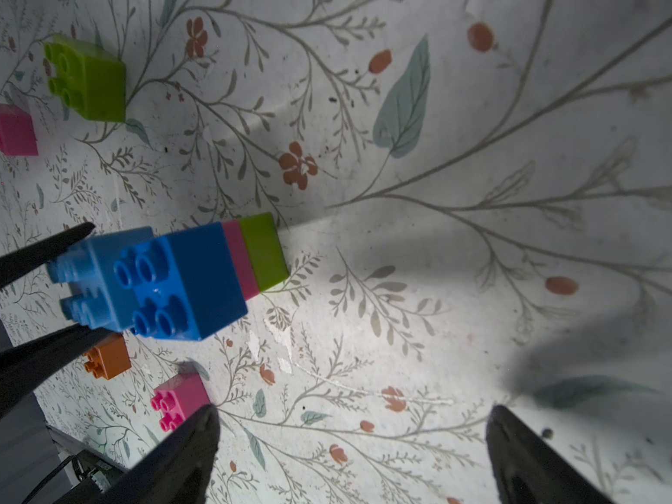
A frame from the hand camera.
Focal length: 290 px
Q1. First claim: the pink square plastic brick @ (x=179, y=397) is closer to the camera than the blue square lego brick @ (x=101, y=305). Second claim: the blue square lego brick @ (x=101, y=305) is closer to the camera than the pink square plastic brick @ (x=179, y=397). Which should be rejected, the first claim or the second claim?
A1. The first claim

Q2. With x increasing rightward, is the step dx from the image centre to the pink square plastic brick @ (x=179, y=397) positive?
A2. No

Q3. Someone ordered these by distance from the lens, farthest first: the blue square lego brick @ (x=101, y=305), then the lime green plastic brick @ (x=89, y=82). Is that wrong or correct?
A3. Wrong

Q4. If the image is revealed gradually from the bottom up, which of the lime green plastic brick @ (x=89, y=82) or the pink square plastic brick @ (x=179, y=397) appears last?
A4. The lime green plastic brick

